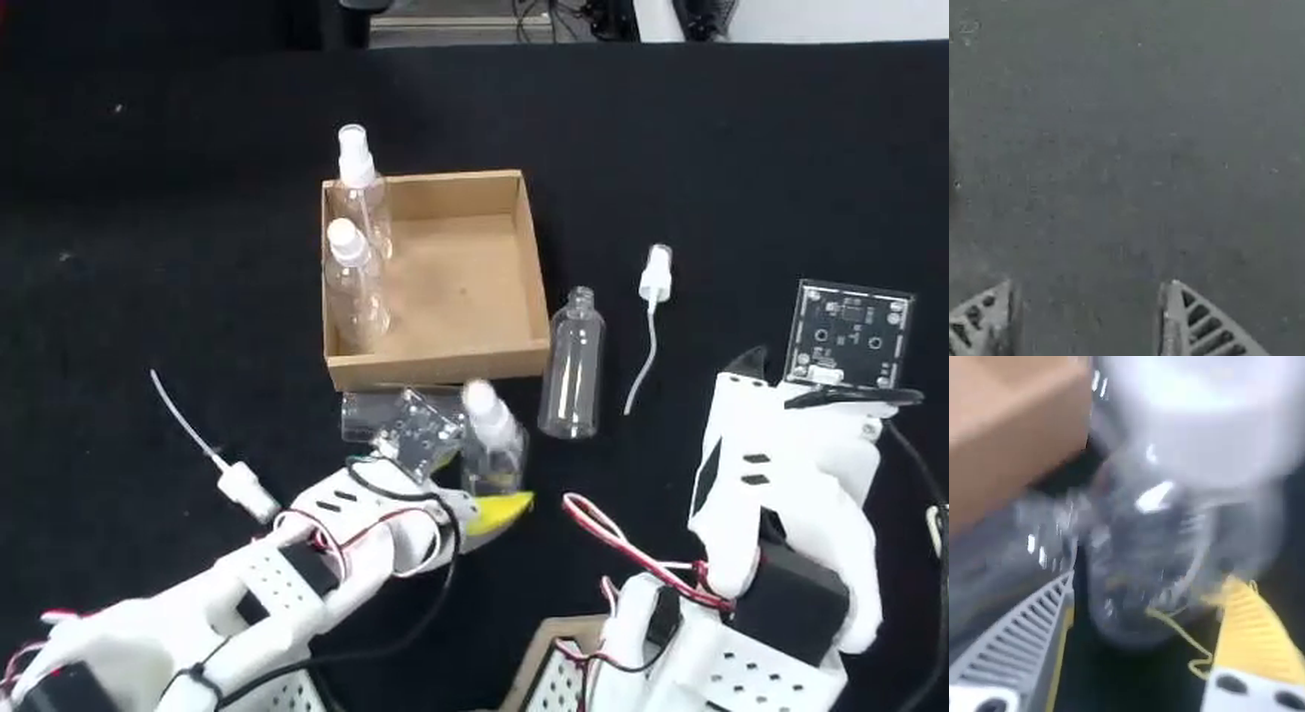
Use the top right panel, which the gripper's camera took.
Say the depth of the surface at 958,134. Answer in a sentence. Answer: Looking through the camera, the surface at 958,134 is about 331 mm away.
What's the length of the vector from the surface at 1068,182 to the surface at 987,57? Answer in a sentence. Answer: A string stretched from the surface at 1068,182 to the surface at 987,57 would measure 87 mm.
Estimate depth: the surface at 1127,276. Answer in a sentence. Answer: The surface at 1127,276 sits 308 mm from the camera.
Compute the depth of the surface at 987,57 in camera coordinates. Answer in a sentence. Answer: Seen from the camera, the surface at 987,57 lies at a depth of 360 mm.
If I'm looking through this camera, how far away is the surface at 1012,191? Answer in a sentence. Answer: The camera sees the surface at 1012,191 at a depth of 320 mm.
